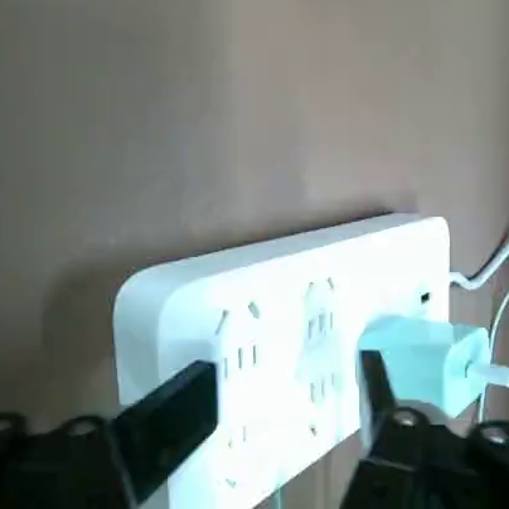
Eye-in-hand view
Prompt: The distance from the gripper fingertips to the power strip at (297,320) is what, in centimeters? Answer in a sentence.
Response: The distance separating the power strip at (297,320) from the fingertips is 2.9 cm.

